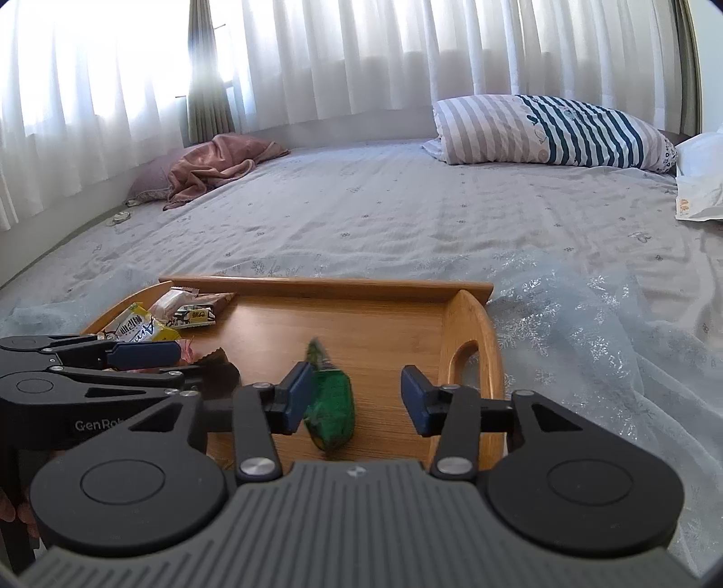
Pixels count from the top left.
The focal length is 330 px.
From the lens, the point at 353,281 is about 309 millimetres away.
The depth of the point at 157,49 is 1008 millimetres.
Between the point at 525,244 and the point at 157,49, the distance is 1604 millimetres.
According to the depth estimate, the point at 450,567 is 33 millimetres from the camera.
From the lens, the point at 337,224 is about 516 millimetres away.
